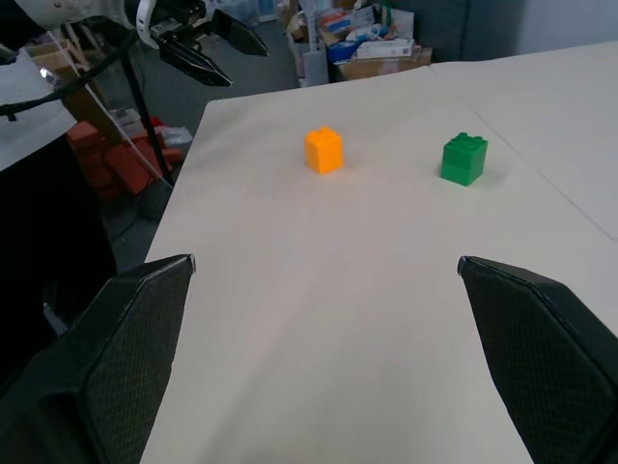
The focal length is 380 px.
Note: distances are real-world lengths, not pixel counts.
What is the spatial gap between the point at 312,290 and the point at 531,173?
0.262m

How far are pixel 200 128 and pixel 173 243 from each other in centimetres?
28.0

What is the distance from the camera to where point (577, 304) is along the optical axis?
68 millimetres

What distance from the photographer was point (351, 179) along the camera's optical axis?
0.399 metres

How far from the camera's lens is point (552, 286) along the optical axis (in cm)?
7.2

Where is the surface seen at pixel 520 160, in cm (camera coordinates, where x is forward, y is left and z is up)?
(39.8, -22.8, 7.3)

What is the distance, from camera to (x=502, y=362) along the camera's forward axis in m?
0.080

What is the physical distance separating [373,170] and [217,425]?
0.289m

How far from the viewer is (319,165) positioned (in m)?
0.411

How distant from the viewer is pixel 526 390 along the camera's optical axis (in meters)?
0.072

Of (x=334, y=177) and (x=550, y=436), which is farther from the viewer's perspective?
(x=334, y=177)

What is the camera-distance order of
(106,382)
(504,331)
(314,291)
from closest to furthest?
(106,382)
(504,331)
(314,291)

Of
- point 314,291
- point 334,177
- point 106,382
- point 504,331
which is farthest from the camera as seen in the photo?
point 334,177

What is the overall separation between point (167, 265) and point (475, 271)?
0.075 m

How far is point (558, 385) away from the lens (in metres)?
0.063

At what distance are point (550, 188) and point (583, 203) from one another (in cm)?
3.1

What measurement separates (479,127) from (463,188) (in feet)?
0.433

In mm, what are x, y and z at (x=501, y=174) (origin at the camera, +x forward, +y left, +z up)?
(383, -199, 56)

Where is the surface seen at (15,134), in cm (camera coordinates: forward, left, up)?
(47.2, 36.0, 11.9)

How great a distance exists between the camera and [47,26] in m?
0.344

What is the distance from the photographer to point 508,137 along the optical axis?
43.2 cm

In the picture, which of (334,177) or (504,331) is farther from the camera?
(334,177)

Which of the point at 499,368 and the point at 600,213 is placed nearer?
the point at 499,368
